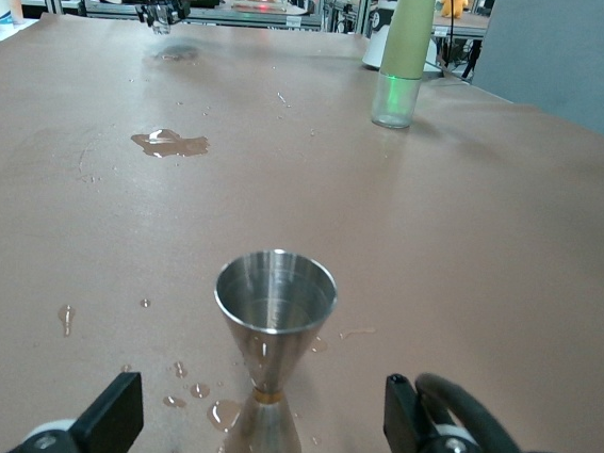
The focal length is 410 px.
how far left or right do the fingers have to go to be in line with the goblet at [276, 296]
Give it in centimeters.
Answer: right 0.4 centimetres
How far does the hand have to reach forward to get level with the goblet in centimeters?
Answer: 2.1 centimetres
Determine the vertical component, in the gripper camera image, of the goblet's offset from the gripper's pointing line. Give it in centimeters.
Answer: up 3.6 centimetres
